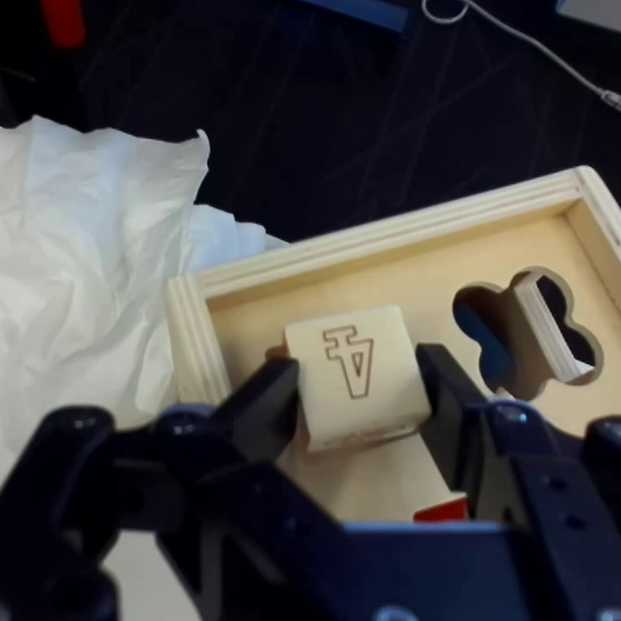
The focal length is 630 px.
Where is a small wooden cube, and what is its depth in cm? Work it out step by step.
Location: (362, 391)
Edges: (344, 314), (371, 440)
Span in pixels = √((371 - 344)² + (440 - 314)²) = 129 px
Actual span ≈ 3.3 cm
Depth = focal length · actual span / span in pixels = 630 · 3.3 / 129 = 16.1 cm
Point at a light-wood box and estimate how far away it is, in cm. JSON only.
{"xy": [547, 222], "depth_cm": 20.1}
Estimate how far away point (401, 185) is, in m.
1.349
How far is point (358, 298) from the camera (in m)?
0.187
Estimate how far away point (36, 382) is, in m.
0.271
